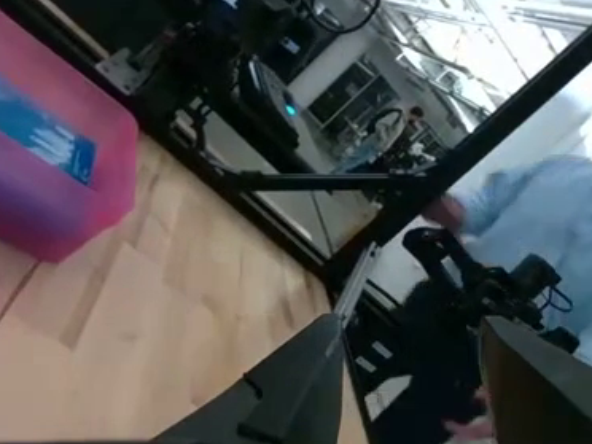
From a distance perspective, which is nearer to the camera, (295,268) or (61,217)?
(61,217)

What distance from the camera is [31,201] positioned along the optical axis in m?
0.336

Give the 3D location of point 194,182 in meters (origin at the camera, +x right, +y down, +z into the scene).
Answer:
(-0.116, -0.046, 0.634)

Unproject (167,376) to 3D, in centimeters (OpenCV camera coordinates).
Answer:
(-8.4, 10.3, 35.2)

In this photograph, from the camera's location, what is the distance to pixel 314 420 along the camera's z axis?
0.237 ft

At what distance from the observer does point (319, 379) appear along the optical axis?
0.247 ft

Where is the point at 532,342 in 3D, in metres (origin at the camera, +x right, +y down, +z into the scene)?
(0.041, 0.021, 0.084)

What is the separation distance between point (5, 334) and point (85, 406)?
5.5 cm

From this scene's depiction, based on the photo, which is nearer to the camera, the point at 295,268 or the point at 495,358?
the point at 495,358

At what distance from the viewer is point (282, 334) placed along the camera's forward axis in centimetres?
51.6

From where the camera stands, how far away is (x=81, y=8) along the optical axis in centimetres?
66.8

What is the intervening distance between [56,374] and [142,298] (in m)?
0.109

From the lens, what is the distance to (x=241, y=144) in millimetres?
700

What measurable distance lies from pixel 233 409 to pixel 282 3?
54.4 cm

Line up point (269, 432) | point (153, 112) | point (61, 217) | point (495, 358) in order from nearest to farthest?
point (269, 432), point (495, 358), point (61, 217), point (153, 112)

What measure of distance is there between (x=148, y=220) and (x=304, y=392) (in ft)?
1.425

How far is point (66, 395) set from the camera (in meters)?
0.286

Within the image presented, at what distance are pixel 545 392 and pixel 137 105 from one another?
620mm

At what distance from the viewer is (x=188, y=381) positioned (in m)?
0.365

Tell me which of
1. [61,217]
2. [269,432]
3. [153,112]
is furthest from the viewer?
[153,112]

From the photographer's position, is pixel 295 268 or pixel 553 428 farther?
pixel 295 268

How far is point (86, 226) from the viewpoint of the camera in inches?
14.18

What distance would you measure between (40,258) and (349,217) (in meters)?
0.473
